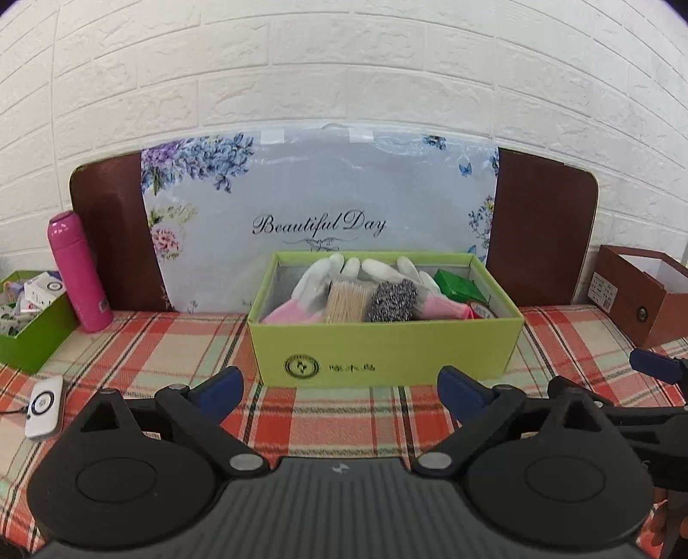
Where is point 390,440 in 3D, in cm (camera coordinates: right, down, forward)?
(4.7, 13.9, 27.2)

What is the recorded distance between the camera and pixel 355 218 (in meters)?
0.396

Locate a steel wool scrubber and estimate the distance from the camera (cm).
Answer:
(394,301), 31.3 cm

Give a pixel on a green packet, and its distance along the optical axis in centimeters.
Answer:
(458,286), 37.8 centimeters

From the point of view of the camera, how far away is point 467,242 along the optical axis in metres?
0.414

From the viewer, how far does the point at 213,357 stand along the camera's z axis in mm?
363

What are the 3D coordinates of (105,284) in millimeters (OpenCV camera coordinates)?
(-394, -12, 435)

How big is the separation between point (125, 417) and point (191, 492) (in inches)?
1.52

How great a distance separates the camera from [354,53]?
31.4 centimetres

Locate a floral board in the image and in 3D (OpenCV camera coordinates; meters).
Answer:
(318,232), at (-0.027, -0.075, 0.406)

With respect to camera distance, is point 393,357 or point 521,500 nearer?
point 521,500

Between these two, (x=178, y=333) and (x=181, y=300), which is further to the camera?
(x=181, y=300)

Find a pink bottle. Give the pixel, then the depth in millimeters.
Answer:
[80, 273], 361 millimeters

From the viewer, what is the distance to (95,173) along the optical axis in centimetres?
35.0

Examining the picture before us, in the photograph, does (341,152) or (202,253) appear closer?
(341,152)

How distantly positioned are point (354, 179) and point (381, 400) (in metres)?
0.257

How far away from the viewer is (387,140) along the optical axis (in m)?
0.351

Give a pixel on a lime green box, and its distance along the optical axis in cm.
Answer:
(387, 348), 29.8 cm

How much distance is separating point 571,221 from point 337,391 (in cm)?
43.3

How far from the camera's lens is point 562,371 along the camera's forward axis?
12.97 inches

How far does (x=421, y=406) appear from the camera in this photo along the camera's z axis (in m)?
0.305

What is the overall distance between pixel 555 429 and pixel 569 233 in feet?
1.588
